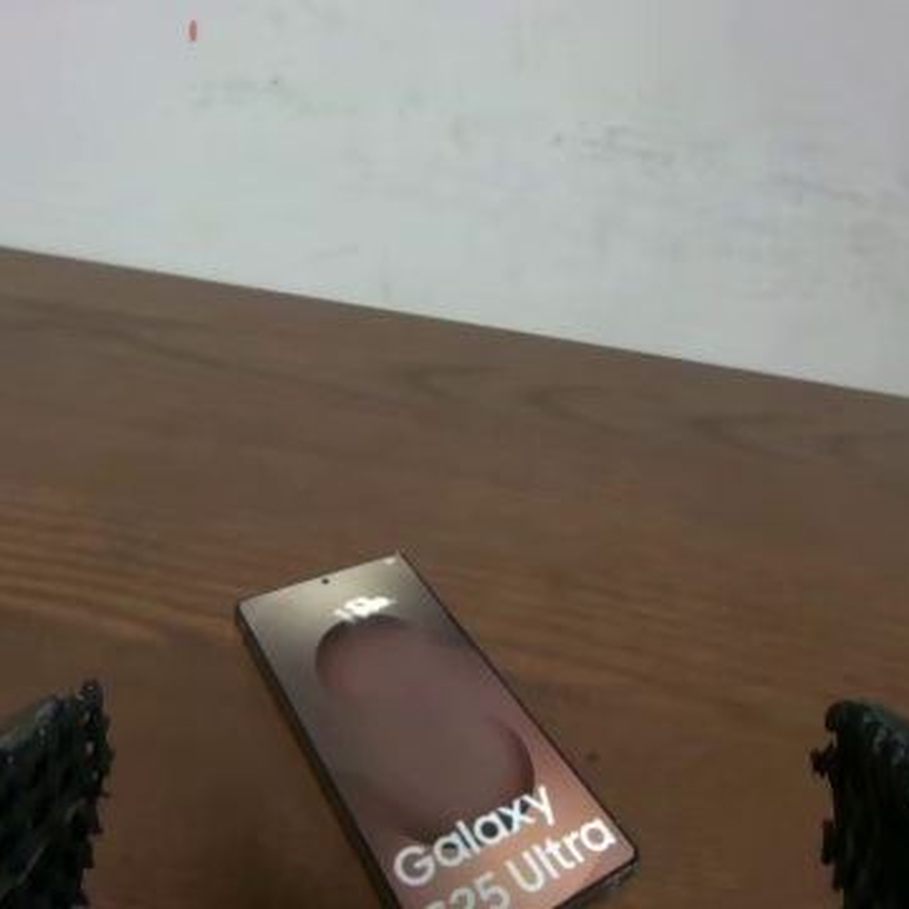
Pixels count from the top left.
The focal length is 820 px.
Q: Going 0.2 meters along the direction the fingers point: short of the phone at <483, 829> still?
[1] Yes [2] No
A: [2]
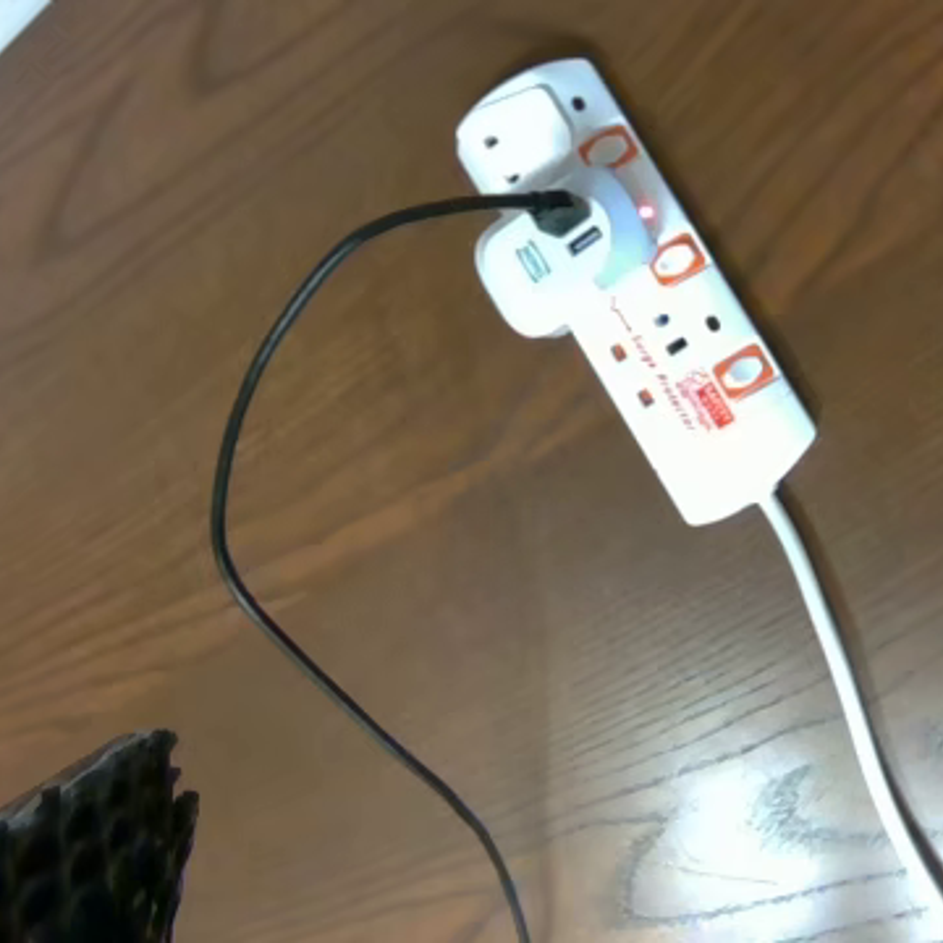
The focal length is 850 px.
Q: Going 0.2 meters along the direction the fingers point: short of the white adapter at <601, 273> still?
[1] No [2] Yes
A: [2]
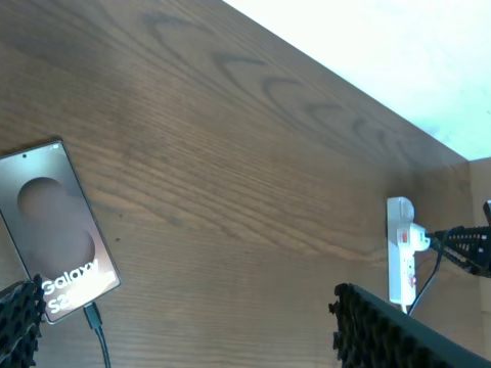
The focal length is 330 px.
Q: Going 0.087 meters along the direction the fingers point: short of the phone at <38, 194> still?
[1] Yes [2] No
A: [1]
